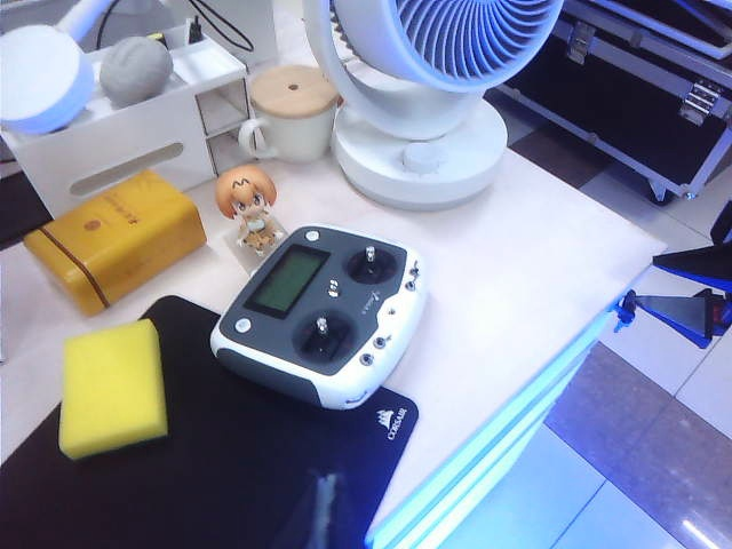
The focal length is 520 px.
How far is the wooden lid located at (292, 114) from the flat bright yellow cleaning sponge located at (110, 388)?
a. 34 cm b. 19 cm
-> a
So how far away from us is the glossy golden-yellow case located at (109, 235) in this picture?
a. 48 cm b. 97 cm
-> a
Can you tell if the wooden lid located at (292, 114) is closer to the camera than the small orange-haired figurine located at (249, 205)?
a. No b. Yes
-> a
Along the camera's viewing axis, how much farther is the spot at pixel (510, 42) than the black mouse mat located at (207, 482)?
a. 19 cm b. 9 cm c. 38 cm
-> b
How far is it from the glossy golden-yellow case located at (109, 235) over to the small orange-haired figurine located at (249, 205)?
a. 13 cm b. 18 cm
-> a
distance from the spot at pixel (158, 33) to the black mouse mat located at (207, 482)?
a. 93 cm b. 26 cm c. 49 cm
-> c
